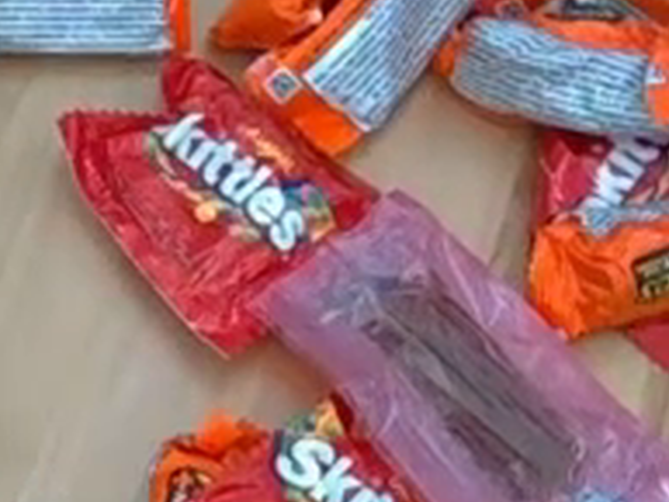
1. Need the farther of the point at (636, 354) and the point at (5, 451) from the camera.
point at (636, 354)
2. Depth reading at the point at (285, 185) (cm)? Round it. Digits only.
31
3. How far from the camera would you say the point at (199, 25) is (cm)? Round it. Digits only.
35
